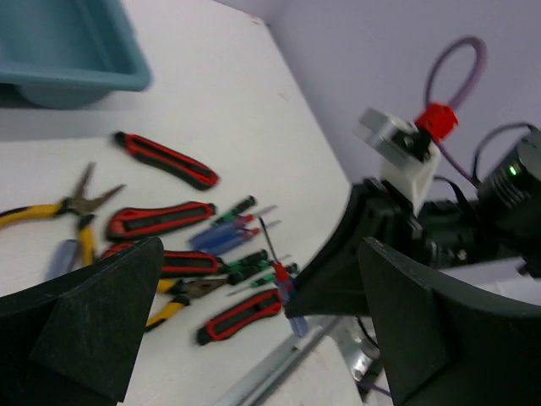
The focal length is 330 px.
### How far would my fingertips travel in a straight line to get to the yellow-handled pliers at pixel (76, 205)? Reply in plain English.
Distance from the fingertips to the yellow-handled pliers at pixel (76, 205): 10.7 inches.

